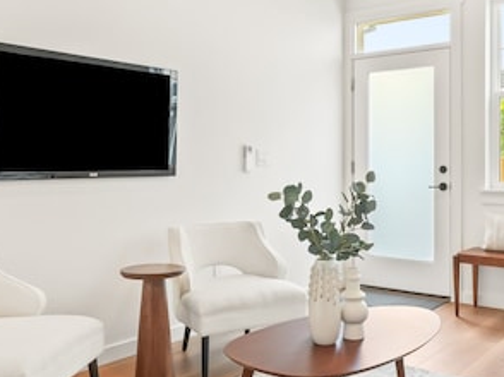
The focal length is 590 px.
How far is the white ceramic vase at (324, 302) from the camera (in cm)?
225.0
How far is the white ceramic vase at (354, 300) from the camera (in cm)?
233.6
